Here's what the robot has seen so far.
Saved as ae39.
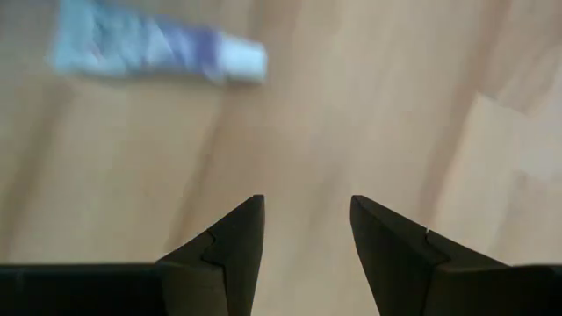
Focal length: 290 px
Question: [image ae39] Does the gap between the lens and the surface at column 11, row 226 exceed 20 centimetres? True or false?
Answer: false

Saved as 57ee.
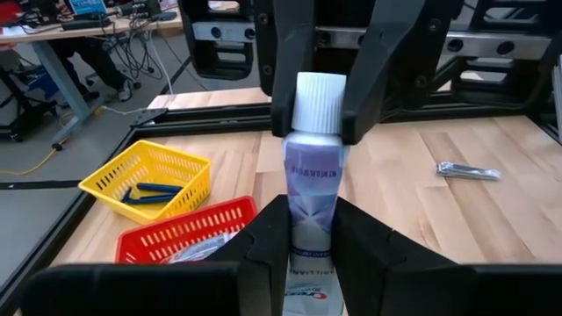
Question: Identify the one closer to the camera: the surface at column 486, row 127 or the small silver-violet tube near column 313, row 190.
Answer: the small silver-violet tube near column 313, row 190

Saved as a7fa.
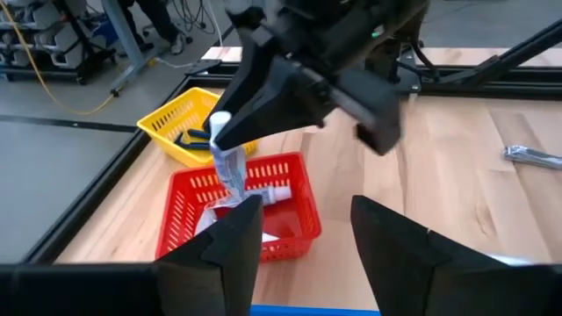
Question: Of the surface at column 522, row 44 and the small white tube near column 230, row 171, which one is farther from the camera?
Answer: the surface at column 522, row 44

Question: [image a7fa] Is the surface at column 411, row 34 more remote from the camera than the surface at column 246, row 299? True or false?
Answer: true

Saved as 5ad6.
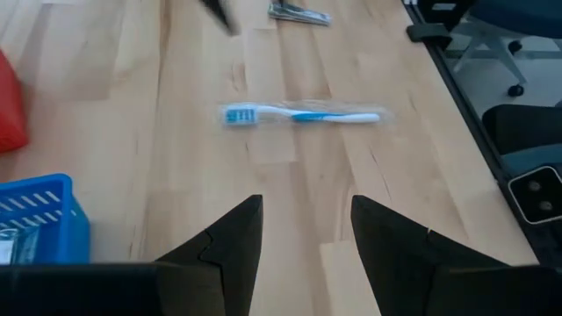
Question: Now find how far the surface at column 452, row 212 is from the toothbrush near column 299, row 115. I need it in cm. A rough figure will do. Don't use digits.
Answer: seventeen centimetres

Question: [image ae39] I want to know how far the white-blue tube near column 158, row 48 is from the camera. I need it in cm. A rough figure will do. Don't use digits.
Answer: thirteen centimetres

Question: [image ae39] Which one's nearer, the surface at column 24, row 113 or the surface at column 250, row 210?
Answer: the surface at column 250, row 210

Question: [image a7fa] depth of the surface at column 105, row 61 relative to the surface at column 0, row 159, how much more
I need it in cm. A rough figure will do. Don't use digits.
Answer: eighty-seven centimetres

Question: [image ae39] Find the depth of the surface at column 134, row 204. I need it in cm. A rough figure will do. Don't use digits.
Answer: fifteen centimetres

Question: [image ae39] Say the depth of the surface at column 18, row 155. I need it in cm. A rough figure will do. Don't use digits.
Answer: fourteen centimetres

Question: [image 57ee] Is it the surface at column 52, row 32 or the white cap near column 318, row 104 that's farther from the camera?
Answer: the surface at column 52, row 32

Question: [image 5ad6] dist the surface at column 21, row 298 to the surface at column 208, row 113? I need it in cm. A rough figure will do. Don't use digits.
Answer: twenty-six centimetres

